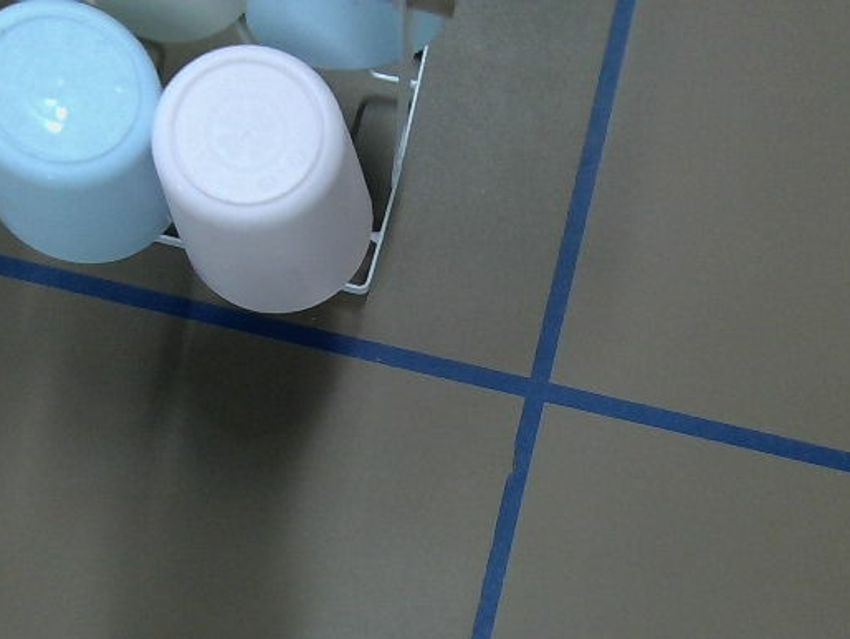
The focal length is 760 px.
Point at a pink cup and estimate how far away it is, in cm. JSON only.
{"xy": [260, 176], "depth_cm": 22.5}
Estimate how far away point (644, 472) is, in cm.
38.6
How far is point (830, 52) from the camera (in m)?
0.396
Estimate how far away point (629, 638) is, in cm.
38.3
